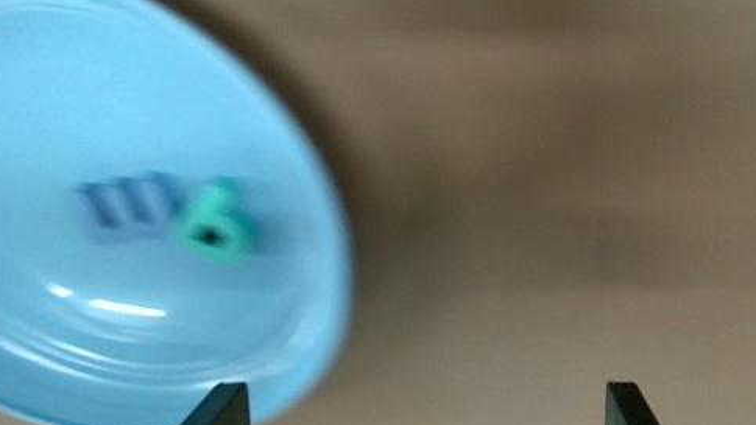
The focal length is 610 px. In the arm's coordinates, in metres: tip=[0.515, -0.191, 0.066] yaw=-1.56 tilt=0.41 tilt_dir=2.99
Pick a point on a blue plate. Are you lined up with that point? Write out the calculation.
Blue plate: at (159, 246)
Going straight down, the gripper lands at: (452, 239)
Offset right in the image ≈ -0.112 m
Offset up in the image ≈ -0.002 m
Image right, in the arm's axes = (cos(yaw), sin(yaw)) = (cos(-1.56), sin(-1.56)) = (0.011, -1.000)
Image up, in the arm's axes = (-sin(yaw), cos(yaw)) = (1.000, 0.011)
Move = offset right · image right + offset up · image up = -0.112 · (0.011, -1.000) + (-0.002) · (1.000, 0.011) = (-0.003, 0.112) m
Target = tip + move = (0.515, -0.191) + (-0.003, 0.112) = (0.512, -0.079) m
Length of the move = √((-0.003)² + 0.112²) = 0.112 m
Lined up (within 0.02 m)? 0.112 ≥ 0.02, so no
